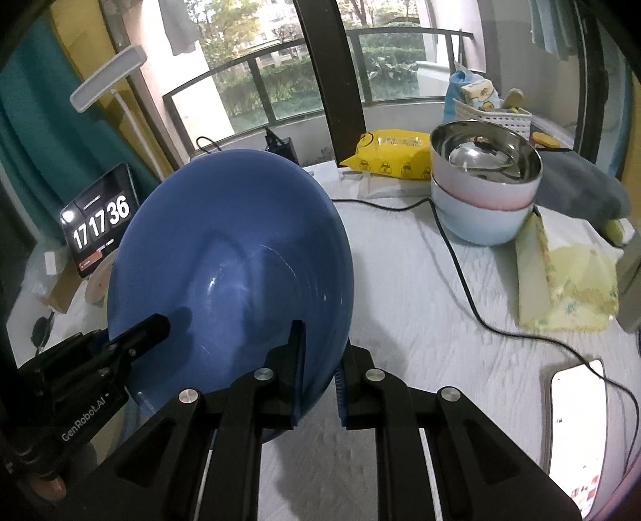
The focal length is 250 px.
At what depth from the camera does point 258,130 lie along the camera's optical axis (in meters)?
1.678

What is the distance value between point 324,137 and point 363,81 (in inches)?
21.49

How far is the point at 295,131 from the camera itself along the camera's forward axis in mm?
1640

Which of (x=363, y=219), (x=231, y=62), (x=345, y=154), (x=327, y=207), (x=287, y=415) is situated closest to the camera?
(x=287, y=415)

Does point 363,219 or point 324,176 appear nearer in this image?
point 363,219

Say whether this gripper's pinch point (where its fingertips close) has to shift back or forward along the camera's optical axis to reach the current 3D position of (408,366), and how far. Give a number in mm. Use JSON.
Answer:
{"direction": "forward", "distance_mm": 40}

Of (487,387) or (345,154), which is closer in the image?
(487,387)

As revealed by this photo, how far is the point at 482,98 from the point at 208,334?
0.400 m

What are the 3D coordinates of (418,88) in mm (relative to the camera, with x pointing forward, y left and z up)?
(1553, -849, 1446)

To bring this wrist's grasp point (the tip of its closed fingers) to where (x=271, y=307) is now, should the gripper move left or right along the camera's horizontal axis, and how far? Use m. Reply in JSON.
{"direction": "left", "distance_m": 0.032}

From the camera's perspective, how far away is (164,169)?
383mm

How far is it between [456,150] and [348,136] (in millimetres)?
285

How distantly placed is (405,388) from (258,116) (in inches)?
78.67

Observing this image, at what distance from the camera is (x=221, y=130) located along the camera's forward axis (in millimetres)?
1671

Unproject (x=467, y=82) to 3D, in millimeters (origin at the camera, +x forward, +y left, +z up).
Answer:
(221, -205, 244)

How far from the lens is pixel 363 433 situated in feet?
0.471

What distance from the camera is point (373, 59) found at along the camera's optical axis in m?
1.333

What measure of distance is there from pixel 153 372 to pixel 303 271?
12.5 cm

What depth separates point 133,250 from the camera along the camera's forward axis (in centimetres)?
14.1

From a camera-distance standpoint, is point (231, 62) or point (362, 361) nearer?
point (362, 361)

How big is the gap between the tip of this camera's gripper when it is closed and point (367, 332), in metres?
0.086

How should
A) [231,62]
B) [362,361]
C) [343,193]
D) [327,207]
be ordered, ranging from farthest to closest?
[231,62]
[343,193]
[327,207]
[362,361]

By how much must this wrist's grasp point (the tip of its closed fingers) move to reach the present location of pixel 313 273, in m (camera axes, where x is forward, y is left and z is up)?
(0.014, 0.003, 0.030)

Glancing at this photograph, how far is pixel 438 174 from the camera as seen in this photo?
7.75 inches

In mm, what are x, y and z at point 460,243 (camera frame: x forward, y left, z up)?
(233, -156, 20)

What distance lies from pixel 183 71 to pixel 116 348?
2049 mm

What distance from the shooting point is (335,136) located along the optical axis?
45.0 cm
